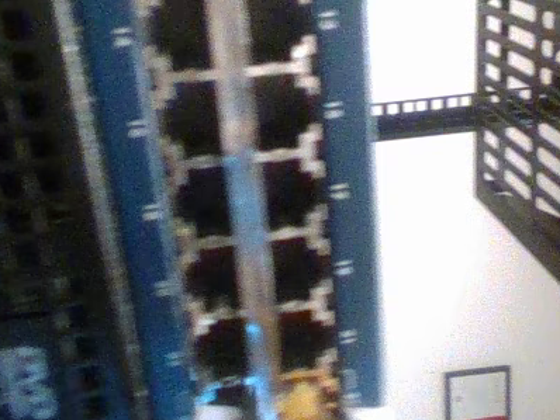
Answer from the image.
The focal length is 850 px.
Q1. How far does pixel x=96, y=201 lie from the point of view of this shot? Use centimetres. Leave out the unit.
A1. 13.2

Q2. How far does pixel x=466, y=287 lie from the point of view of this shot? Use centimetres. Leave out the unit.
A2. 425.8

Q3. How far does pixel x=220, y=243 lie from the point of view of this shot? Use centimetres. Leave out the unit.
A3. 14.6

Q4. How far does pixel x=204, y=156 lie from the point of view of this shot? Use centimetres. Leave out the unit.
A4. 14.0

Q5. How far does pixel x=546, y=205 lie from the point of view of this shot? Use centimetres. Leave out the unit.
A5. 47.9

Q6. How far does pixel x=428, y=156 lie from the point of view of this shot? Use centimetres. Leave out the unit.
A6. 360.5

